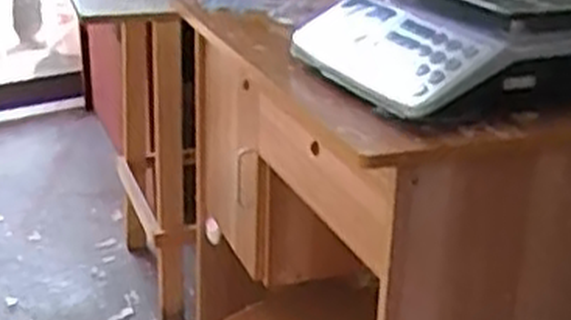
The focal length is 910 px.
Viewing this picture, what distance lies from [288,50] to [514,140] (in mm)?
327

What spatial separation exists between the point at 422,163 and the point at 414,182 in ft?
0.071

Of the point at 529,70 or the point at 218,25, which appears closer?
the point at 529,70

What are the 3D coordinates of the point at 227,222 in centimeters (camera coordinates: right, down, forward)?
(-9.7, 10.6, 153.1)

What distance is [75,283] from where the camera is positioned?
206.4cm

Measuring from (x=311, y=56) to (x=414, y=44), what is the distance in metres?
0.149

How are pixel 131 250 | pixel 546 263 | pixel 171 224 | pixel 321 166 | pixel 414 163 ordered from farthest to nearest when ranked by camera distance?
pixel 131 250
pixel 171 224
pixel 321 166
pixel 546 263
pixel 414 163

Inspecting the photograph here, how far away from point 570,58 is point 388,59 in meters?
0.194

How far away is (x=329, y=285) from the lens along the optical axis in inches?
60.38

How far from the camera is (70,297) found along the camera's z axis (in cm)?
203.2

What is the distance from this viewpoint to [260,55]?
45.75 inches

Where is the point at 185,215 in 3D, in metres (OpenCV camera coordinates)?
(-0.201, 0.111, 1.829)

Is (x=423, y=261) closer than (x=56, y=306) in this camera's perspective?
Yes

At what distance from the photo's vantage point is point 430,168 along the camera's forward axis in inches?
35.91

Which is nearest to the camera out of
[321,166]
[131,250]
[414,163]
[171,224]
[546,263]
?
[414,163]

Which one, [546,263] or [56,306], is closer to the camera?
[546,263]

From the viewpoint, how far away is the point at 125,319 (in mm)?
1937

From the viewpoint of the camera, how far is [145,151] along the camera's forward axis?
2002 mm

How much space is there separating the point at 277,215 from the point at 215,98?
10.27 inches

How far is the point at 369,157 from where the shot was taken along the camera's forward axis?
2.843ft

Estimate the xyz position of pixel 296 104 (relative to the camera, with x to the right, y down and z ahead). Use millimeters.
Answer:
(14, -73, 1208)

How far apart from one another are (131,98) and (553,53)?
1.242 m

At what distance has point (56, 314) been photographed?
6.464 feet
